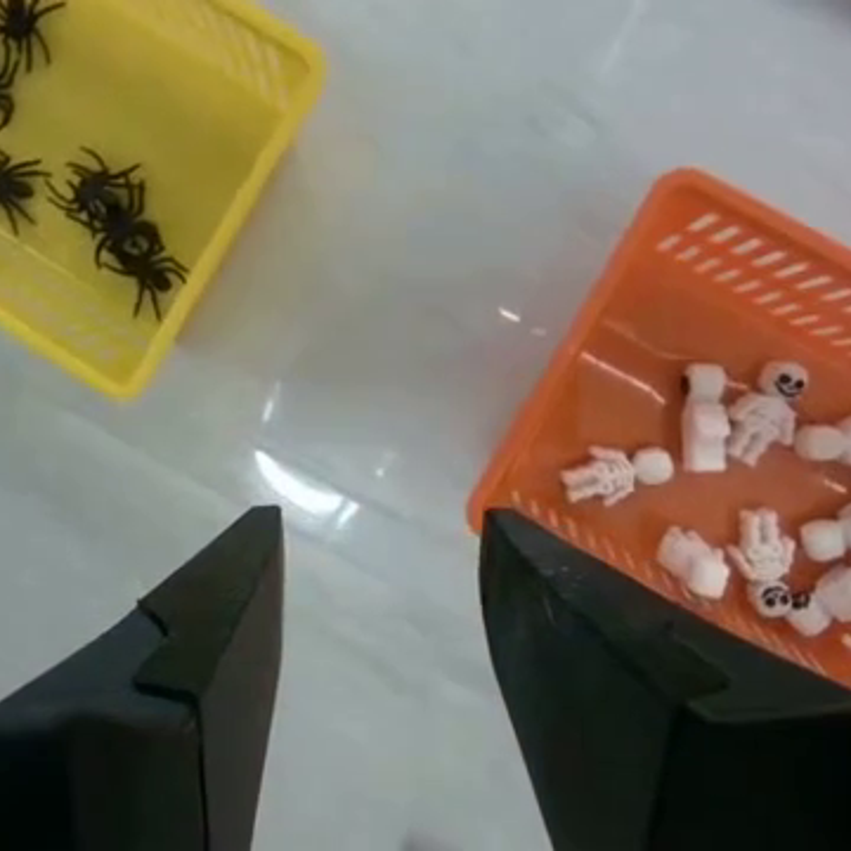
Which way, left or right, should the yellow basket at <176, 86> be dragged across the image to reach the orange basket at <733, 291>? Right.
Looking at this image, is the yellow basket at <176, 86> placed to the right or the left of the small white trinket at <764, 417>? Left.
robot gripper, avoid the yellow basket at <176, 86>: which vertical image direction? Down.
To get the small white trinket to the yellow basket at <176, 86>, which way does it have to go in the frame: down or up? Up.
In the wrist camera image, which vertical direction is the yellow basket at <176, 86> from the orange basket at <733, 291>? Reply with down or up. Up.
